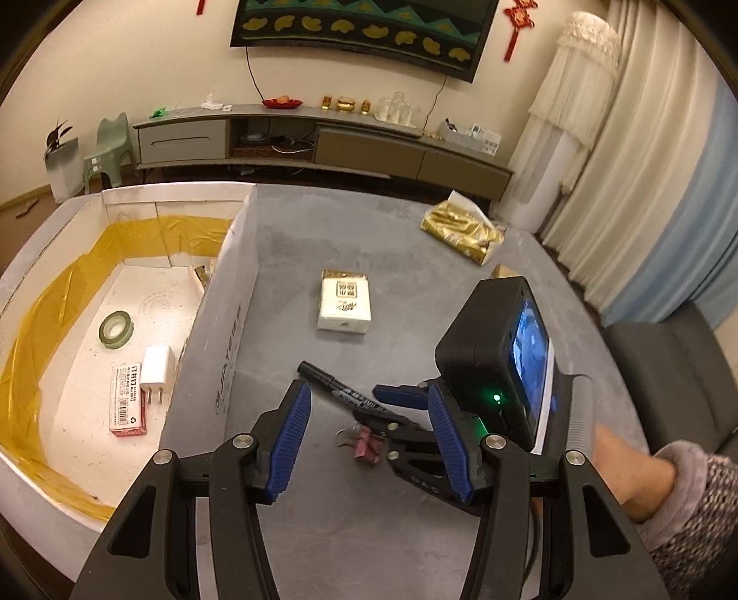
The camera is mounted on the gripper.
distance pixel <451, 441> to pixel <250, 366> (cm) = 22.2
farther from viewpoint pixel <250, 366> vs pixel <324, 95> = pixel <324, 95>
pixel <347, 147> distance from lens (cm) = 127.5
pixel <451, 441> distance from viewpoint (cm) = 8.2
